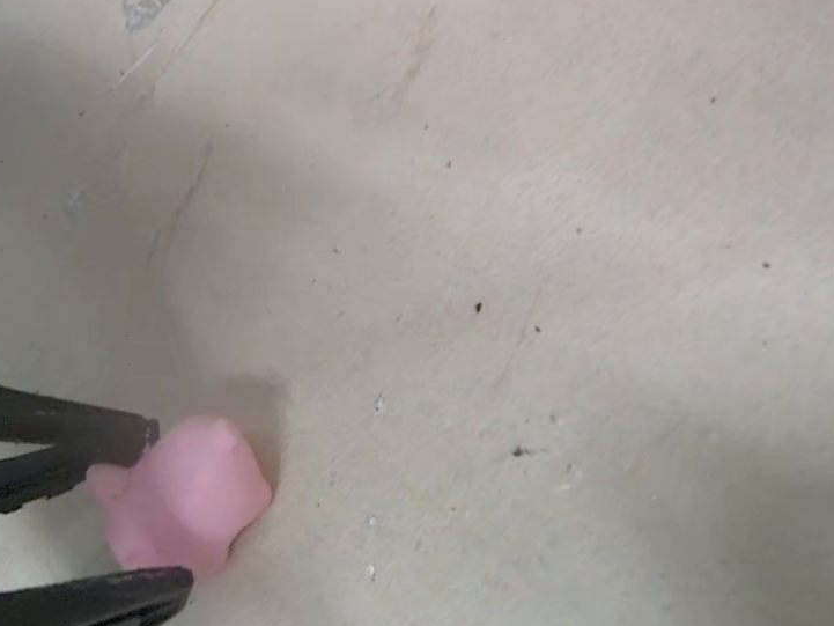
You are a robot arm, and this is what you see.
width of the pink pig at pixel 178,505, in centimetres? Approx. 4.2 centimeters
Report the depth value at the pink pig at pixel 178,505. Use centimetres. Approx. 19.2 centimeters
